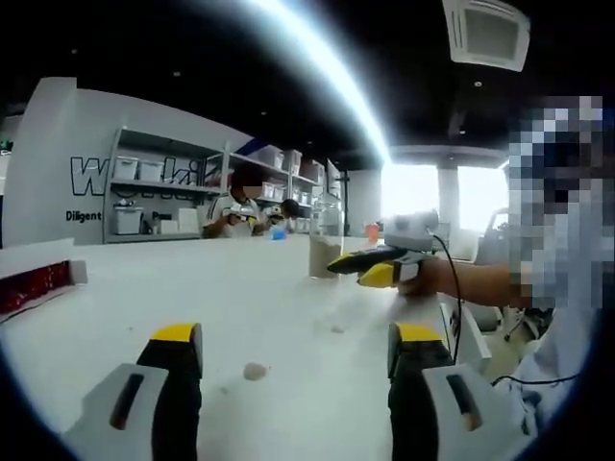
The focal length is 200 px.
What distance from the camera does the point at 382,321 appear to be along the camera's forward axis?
24.9cm

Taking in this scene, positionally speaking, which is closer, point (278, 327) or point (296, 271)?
point (278, 327)

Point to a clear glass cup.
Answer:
(329,212)

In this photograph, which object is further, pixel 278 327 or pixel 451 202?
pixel 451 202

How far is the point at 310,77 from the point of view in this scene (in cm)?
237.4

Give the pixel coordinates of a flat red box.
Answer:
[34,287]

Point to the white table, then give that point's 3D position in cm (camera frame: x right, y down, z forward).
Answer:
(221, 299), at (-14.4, 11.3, 31.8)

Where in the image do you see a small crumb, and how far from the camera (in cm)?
[254, 372], 14.4 cm

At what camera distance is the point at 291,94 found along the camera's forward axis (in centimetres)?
284.6

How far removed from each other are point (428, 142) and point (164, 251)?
16.596 feet

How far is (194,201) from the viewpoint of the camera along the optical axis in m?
2.785

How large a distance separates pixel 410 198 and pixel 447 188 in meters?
1.112

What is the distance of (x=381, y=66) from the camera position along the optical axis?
76.17 inches

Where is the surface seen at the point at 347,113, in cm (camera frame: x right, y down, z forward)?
(83.2, -234.2, 341.4)

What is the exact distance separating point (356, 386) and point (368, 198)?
5524mm

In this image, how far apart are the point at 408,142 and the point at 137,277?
513.6 cm

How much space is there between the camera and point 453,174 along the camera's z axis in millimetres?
4209

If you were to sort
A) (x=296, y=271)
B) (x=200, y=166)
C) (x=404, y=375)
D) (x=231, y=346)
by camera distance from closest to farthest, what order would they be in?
(x=404, y=375) < (x=231, y=346) < (x=296, y=271) < (x=200, y=166)

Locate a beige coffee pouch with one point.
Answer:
(325, 255)

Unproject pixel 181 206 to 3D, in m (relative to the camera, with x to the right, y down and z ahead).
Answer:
(-1.838, -0.398, 2.607)

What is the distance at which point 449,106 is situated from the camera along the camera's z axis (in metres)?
2.385

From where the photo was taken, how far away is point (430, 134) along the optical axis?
366.3 cm
